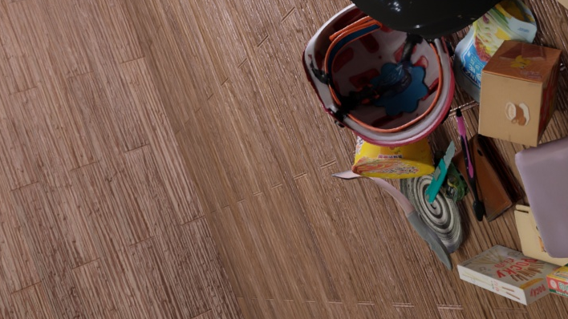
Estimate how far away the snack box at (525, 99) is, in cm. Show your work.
Endpoints: (525, 42), (509, 141)
Actual size ≈ 12.6 cm
Size in pixels = √((525 - 509)² + (141 - 42)²) = 100 px
Focal length ≈ 740 px
Depth = focal length × actual size / size in pixels = 740 × 12.6 / 100 = 93.2 cm
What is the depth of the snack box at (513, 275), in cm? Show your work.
Endpoints: (463, 262), (548, 293)
Actual size ≈ 13.4 cm
Size in pixels = √((548 - 463)² + (293 - 262)²) = 90 px
Depth = focal length × actual size / size in pixels = 740 × 13.4 / 90 = 110.2 cm
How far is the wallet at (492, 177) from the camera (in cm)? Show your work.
Endpoints: (481, 135), (490, 221)
Actual size ≈ 13.2 cm
Size in pixels = √((490 - 481)² + (221 - 135)²) = 86 px
Depth = focal length × actual size / size in pixels = 740 × 13.2 / 86 = 113.6 cm
